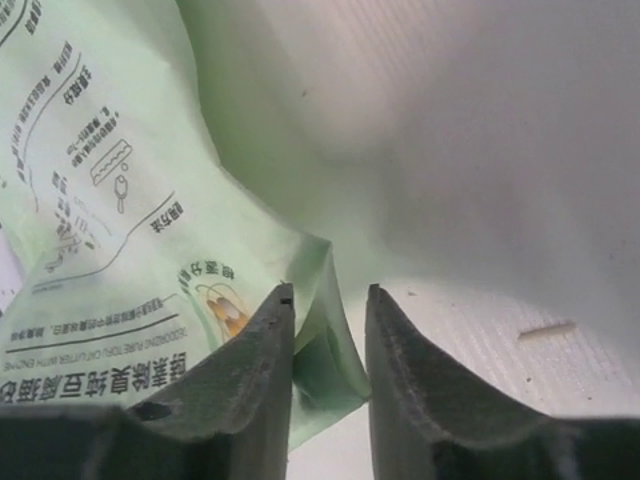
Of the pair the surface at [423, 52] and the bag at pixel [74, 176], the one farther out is the bag at pixel [74, 176].
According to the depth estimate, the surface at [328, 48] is 13.9 centimeters from the camera.
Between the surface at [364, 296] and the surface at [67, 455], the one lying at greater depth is the surface at [364, 296].
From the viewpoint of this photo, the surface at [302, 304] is 14.8 centimeters away.
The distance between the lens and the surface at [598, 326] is 11.9 centimeters.
